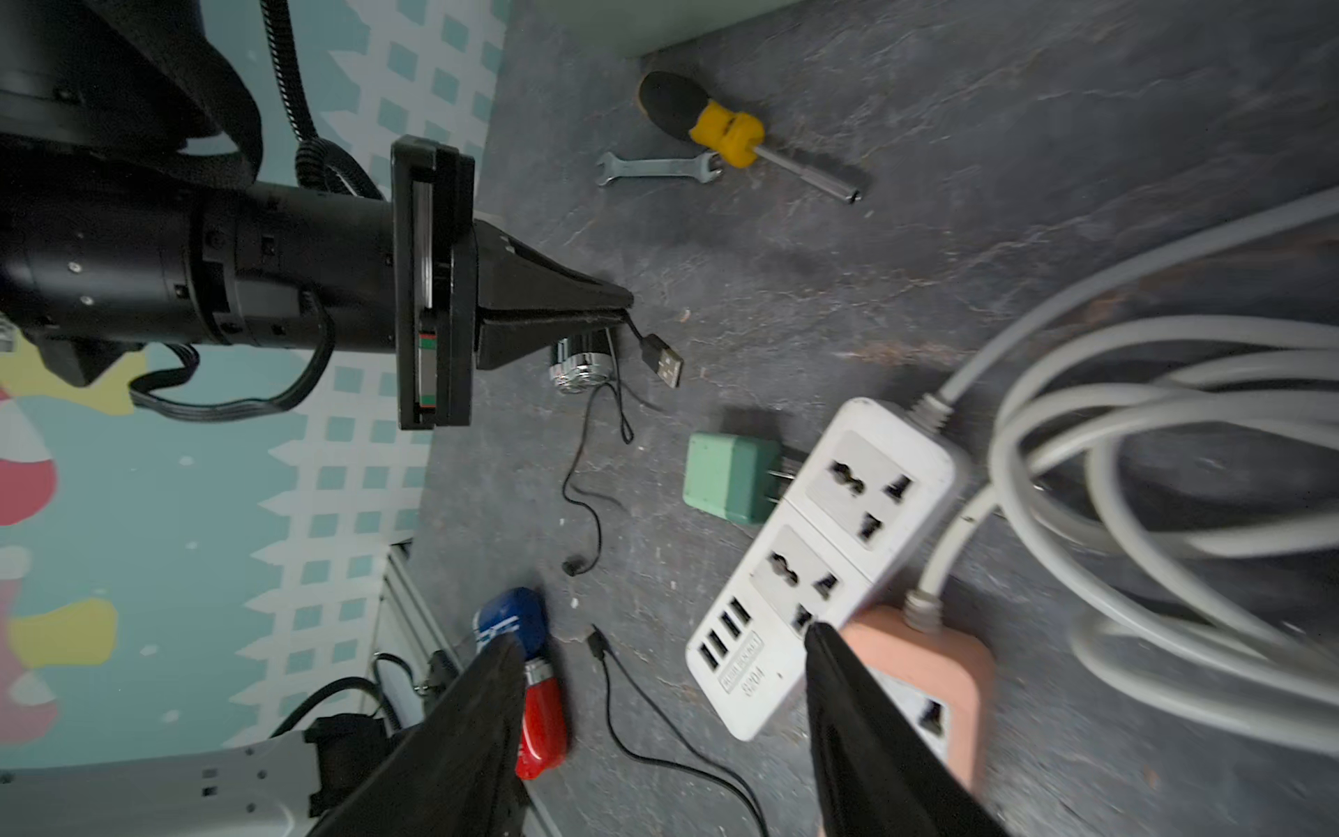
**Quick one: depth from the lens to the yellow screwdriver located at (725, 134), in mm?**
267 millimeters

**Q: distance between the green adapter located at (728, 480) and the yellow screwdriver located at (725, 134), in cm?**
18.2 centimeters

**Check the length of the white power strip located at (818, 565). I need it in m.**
0.157 meters

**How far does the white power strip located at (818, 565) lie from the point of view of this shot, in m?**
0.201 meters

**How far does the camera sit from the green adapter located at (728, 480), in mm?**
243 millimeters

